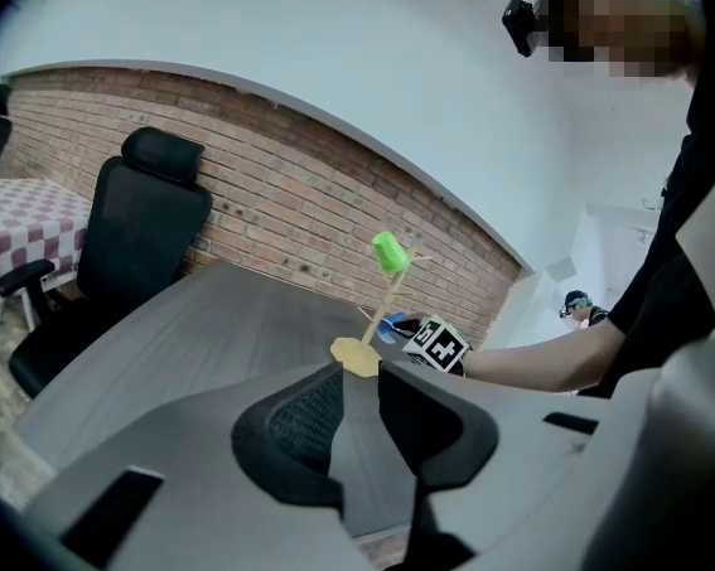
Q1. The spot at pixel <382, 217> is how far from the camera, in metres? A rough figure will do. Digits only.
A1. 0.85

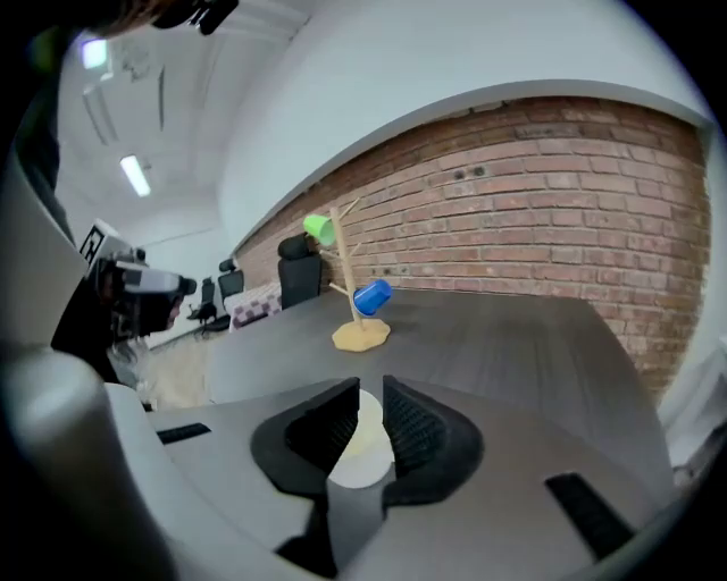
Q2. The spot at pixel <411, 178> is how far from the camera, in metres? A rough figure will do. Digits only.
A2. 0.63

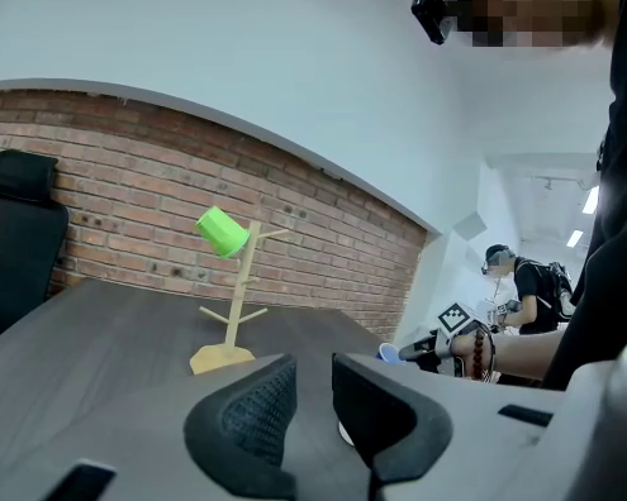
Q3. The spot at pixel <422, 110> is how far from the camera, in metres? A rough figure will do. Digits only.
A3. 1.02

